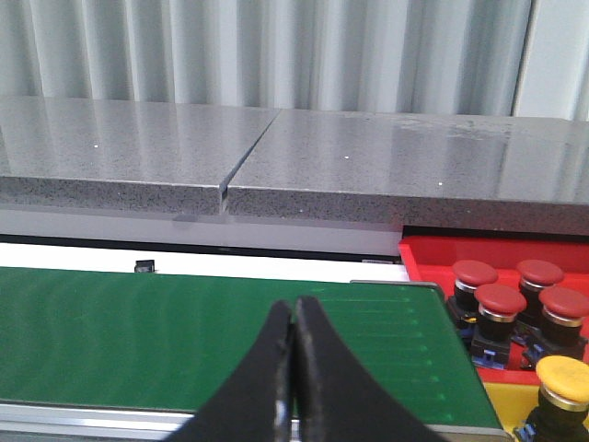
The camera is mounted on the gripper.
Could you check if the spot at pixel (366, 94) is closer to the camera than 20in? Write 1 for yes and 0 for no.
0
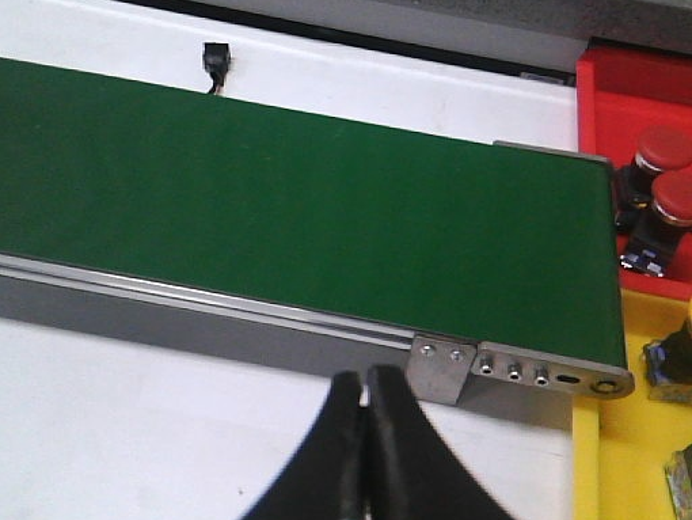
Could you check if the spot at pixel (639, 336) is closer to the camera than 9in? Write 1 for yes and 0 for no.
0
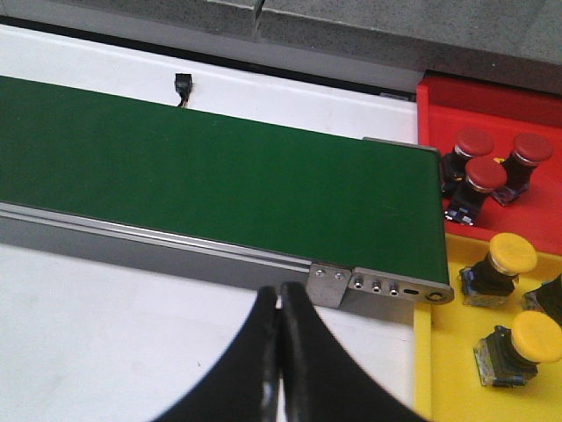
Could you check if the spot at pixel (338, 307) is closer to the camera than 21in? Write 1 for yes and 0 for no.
1
